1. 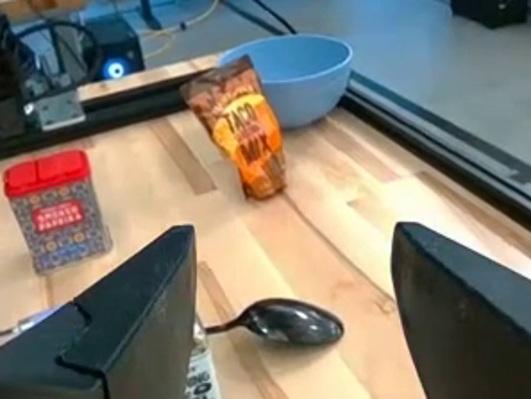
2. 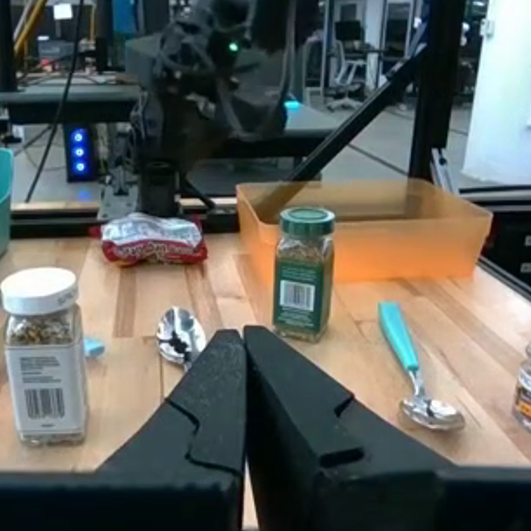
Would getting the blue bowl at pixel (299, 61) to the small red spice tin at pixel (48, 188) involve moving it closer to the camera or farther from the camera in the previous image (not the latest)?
Closer
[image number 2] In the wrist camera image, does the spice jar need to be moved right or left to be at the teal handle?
Right
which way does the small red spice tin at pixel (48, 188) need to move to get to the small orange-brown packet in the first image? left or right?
Right
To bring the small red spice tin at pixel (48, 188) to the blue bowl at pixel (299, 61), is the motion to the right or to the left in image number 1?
Right
